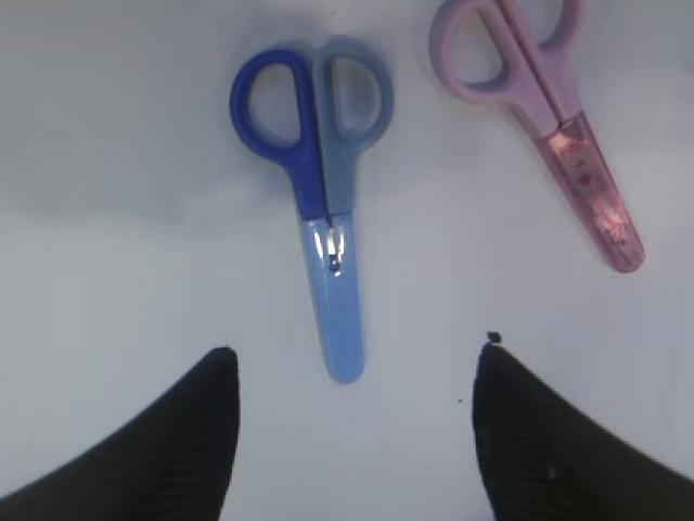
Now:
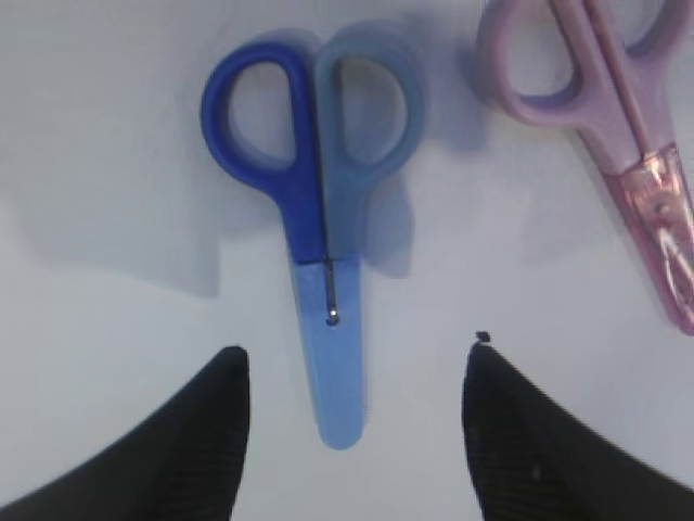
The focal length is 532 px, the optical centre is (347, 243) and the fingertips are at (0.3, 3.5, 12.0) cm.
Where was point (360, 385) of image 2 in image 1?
[359, 325]
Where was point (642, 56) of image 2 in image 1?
[550, 49]
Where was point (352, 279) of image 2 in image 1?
[348, 232]
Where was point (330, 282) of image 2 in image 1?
[330, 235]
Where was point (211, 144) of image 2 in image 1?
[238, 127]
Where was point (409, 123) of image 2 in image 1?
[383, 105]
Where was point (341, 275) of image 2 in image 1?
[339, 228]
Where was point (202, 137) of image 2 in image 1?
[230, 122]
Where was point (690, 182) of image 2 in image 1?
[599, 143]
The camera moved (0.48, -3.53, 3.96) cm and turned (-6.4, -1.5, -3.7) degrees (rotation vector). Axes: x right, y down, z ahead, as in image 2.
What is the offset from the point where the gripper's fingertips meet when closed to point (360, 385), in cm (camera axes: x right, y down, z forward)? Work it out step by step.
Match in image 1: (359, 325)
Lens distortion: small
Corrected for the turn = (359, 325) rotated by (6.4, 1.5, 3.7) degrees = (369, 266)
Disparity in y = 266 - 385 = -119 px
Pixels from centre = 266 - 243 = 23 px
Depth = (focal length · move down - pixels from centre · move ahead) / disparity = (532 · (-3.53) - 23 · 3.96) / (-119) = (-1877.96 - 91.08) / (-119) = -1969.04 / (-119) = 16.5 cm
Right of the camera = (x - centre x) · depth / focal length = (360 - 347) · 16.5 / 532 = 0.4 cm
Down from the camera = (y - centre y) · depth / focal length = (385 - 243) · 16.5 / 532 = 4.4 cm
Offset = (right, down, depth) - fingertips = (0.4, 4.4, 16.5) - (0.3, 3.5, 12.0) = (0.1, 0.9, 4.5) cm
Between the fingers? no
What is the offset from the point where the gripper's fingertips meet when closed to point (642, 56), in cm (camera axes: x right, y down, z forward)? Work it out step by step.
Match in image 1: (550, 49)
Lens distortion: small
Corrected for the turn = (550, 49) rotated by (6.4, 1.5, 3.7) degrees = (591, -9)
Disparity in y = -9 - 56 = -65 px
Pixels from centre = -9 - 243 = -252 px
Depth = (focal length · move down - pixels from centre · move ahead) / disparity = (532 · (-3.53) - (-252) · 3.96) / (-65) = (-1877.96 - (-997.92)) / (-65) = -880.04 / (-65) = 13.5 cm
Right of the camera = (x - centre x) · depth / focal length = (642 - 347) · 13.5 / 532 = 7.5 cm
Down from the camera = (y - centre y) · depth / focal length = (56 - 243) · 13.5 / 532 = -4.7 cm
Offset = (right, down, depth) - fingertips = (7.5, -4.7, 13.5) - (0.3, 3.5, 12.0) = (7.2, -8.2, 1.5) cm
Between the fingers? no
